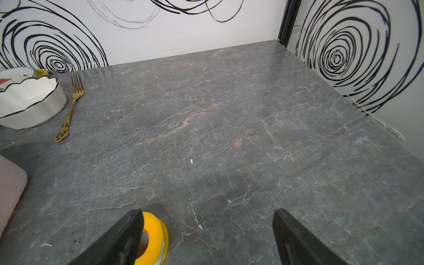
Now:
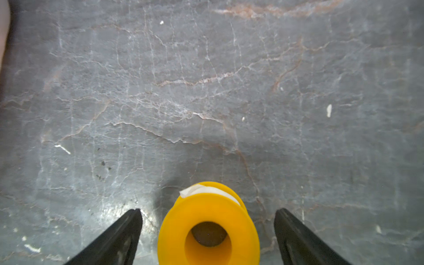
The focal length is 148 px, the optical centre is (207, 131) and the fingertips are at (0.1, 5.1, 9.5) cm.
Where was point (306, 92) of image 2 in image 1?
[180, 158]
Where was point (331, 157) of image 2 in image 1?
[198, 179]
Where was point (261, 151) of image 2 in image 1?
[166, 191]
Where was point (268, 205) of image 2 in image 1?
[175, 216]
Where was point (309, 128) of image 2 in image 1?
[185, 171]
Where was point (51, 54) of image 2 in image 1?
[48, 193]
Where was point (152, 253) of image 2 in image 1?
out of view
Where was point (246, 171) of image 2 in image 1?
[160, 204]
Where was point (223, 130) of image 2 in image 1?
[146, 190]
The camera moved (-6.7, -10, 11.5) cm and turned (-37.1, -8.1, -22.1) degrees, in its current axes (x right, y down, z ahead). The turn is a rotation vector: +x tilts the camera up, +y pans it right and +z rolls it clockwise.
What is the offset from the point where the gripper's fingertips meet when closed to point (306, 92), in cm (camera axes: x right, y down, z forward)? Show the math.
Match in image 1: (180, 158)
Lens distortion: small
Without the rotation = (180, 158) rotated by (37.1, 8.1, 22.1) degrees = (211, 49)
Disparity in x = 211 - 306 = -95 px
Pixels from centre = 211 - 207 = 4 px
Depth = (focal length * move right - pixels from centre * move ahead) / disparity = (148 * (-6.7) - 4 * 11.5) / (-95) = (-991.6 - 46) / (-95) = -1037.6 / (-95) = 10.9 cm
Right of the camera ~ 7.3 cm
Down from the camera ~ -2.7 cm
From the fingertips = (right, down, depth) - fingertips = (7.3, -2.7, 10.9) - (0.1, 5.1, 9.5) = (7.2, -7.8, 1.4) cm
Would the fingertips close on that exact spot? no
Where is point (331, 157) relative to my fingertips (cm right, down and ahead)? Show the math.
Match in image 1: (198, 179)
Lens distortion: small
Without the rotation = (198, 179) rotated by (37.1, 8.1, 22.1) degrees = (221, 79)
Disparity in x = 221 - 331 = -110 px
Pixels from centre = 221 - 207 = 14 px
Depth = (focal length * move right - pixels from centre * move ahead) / disparity = (148 * (-6.7) - 14 * 11.5) / (-110) = (-991.6 - 161) / (-110) = -1152.6 / (-110) = 10.5 cm
Right of the camera = (x - centre x) * depth / focal length = (331 - 207) * 10.5 / 148 = 8.8 cm
Down from the camera = (y - centre y) * depth / focal length = (157 - 131) * 10.5 / 148 = 1.8 cm
From the fingertips = (right, down, depth) - fingertips = (8.8, 1.8, 10.5) - (0.1, 5.1, 9.5) = (8.7, -3.3, 1.0) cm
Would the fingertips close on that exact spot? no
